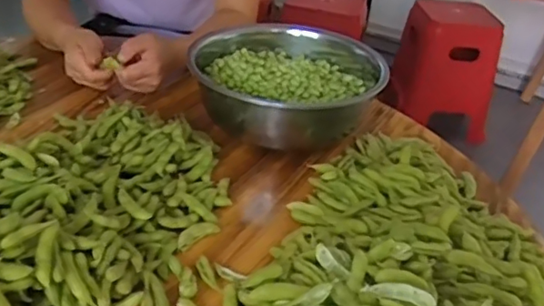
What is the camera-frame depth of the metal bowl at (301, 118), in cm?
79.3
